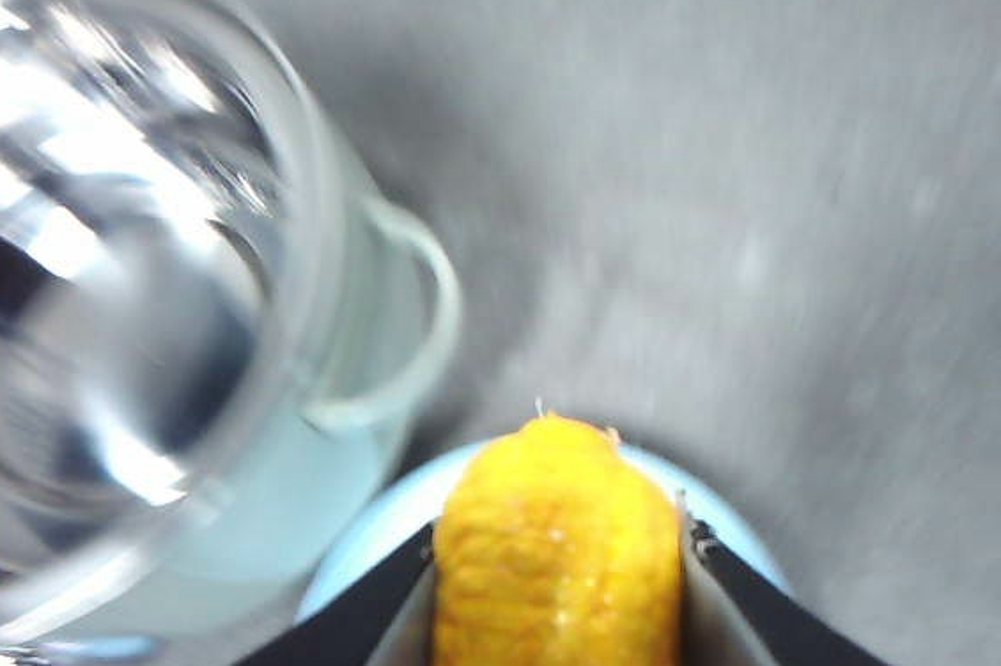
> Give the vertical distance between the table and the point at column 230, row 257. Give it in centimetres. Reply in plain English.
Relative to the table, the height of the point at column 230, row 257 is 3.6 cm.
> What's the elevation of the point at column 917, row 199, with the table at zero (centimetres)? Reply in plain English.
Measured up from the table, the point at column 917, row 199 is at 0.0 cm.
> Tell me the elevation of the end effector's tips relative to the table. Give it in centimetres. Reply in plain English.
To bring its tips level with the table, the hand must descend 20.8 cm.
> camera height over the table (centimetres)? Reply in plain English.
The camera is 34.4 cm above the table.
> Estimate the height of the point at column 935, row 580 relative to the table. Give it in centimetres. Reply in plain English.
Measured up from the table, the point at column 935, row 580 is at 0.0 cm.
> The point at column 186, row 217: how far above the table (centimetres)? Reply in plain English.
Measured up from the table, the point at column 186, row 217 is at 3.6 cm.
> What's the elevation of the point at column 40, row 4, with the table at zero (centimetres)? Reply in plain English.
Measured up from the table, the point at column 40, row 4 is at 13.0 cm.
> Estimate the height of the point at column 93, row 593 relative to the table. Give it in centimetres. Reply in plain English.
Measured up from the table, the point at column 93, row 593 is at 13.4 cm.
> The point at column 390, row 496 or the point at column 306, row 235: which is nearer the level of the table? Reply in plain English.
Of the point at column 390, row 496 and the point at column 306, row 235, the point at column 390, row 496 is lower.
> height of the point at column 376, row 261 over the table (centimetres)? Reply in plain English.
Measured up from the table, the point at column 376, row 261 is at 11.7 cm.
